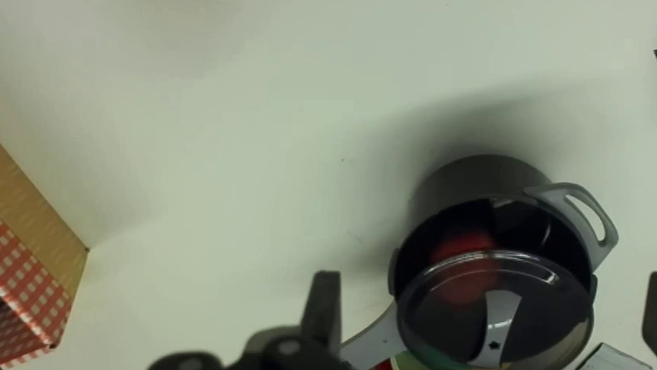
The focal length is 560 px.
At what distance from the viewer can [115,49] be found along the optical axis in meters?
0.382

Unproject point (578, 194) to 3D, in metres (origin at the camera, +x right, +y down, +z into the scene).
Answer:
(0.134, 0.005, 0.291)

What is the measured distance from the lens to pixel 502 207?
30.1 cm

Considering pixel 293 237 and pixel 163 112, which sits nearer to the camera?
pixel 163 112

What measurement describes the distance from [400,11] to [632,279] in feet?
0.861

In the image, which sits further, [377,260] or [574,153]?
[377,260]

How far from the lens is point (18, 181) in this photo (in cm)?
42.1

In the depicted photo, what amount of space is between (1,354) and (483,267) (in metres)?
0.326

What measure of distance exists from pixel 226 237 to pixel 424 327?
0.580 ft

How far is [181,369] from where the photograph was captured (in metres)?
0.107

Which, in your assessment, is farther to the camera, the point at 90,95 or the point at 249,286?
the point at 249,286

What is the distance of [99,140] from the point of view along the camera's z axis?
16.20 inches

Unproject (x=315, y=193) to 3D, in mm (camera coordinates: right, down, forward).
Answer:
(-9, 6, 407)

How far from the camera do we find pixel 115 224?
44.2 cm

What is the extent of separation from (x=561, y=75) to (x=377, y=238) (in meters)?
0.170

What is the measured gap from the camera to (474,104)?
1.190 feet

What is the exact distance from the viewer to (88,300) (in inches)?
18.86

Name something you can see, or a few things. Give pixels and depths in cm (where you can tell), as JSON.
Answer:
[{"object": "small black pot", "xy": [474, 179], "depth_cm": 33.0}, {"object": "dark see-through lid", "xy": [455, 334]}]
